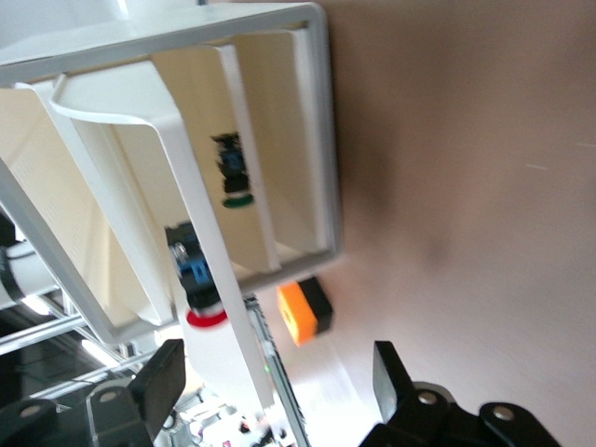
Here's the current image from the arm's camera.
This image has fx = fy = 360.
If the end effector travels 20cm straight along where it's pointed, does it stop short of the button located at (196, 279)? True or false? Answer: False
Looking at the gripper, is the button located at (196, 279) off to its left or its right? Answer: Left
